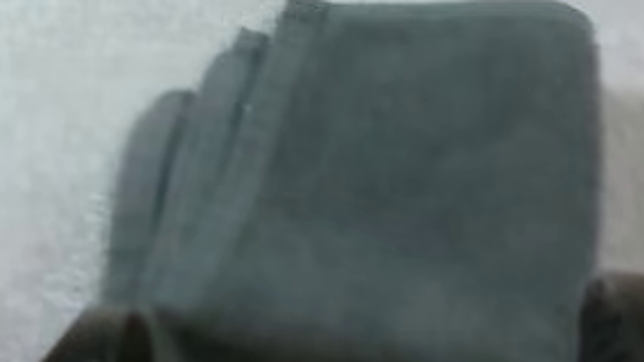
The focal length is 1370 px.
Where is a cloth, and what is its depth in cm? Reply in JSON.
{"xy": [362, 288], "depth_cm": 43.9}
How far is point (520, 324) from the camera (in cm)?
42.8
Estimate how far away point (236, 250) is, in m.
0.454
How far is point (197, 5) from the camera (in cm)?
56.2
